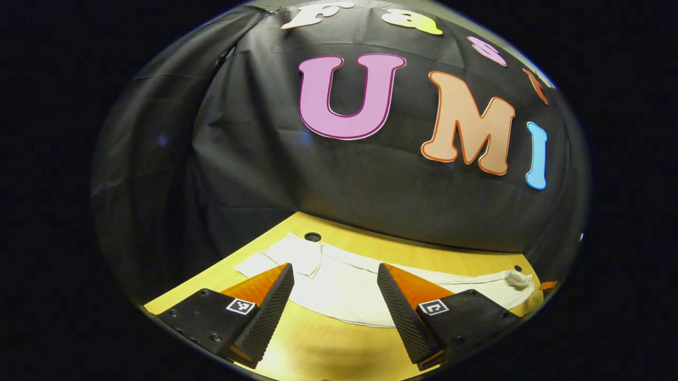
Input: How far is point (246, 197) located from point (328, 272)?
A. 1896 mm
B. 702 mm
C. 427 mm
D. 1154 mm
Output: C
Input: What distance is point (296, 181) from the camera at?
A. 555 mm
B. 1122 mm
Output: A
Input: What's the camera's distance to point (217, 153)?
A. 493 mm
B. 761 mm
Output: A
Input: Measure the straight-line distance from point (233, 265) to point (382, 207).
A. 463 mm
B. 235 mm
Output: A
Input: What's the camera's distance to point (328, 272)?
A. 261 mm
B. 184 mm
C. 370 mm
Output: C
